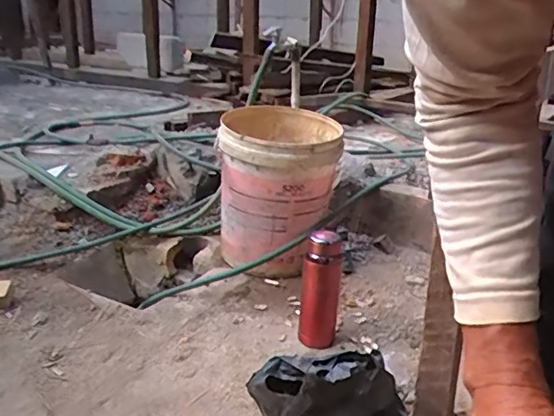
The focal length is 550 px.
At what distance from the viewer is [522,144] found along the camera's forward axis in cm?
41.4

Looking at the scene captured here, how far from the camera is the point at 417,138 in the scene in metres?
2.142

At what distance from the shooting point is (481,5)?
0.331 meters

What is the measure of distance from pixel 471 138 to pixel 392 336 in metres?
0.844

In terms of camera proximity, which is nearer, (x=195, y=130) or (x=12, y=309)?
(x=12, y=309)

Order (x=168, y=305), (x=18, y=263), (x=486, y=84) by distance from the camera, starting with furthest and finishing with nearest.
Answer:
1. (x=18, y=263)
2. (x=168, y=305)
3. (x=486, y=84)

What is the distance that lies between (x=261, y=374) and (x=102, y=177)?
3.555 ft

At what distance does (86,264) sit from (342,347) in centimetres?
74.9

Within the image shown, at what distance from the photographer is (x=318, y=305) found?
1.108 meters

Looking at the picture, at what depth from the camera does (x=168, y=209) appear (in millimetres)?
1748

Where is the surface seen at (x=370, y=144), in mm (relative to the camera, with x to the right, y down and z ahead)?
(348, -235, 2058)

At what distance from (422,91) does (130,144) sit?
5.210 ft

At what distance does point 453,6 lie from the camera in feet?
1.108

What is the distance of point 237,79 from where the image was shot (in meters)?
2.766

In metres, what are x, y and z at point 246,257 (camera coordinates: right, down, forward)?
(-0.074, 0.121, 1.360)

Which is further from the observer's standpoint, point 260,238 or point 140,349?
point 260,238

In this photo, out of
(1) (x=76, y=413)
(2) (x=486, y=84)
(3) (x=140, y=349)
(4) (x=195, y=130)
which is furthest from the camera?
(4) (x=195, y=130)

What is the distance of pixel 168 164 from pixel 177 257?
36.7cm

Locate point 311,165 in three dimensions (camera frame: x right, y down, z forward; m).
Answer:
(0.081, -0.100, 1.286)

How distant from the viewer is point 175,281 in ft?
5.132

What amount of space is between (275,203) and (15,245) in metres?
0.755

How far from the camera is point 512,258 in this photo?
1.311 ft

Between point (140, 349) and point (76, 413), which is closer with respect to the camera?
point (76, 413)
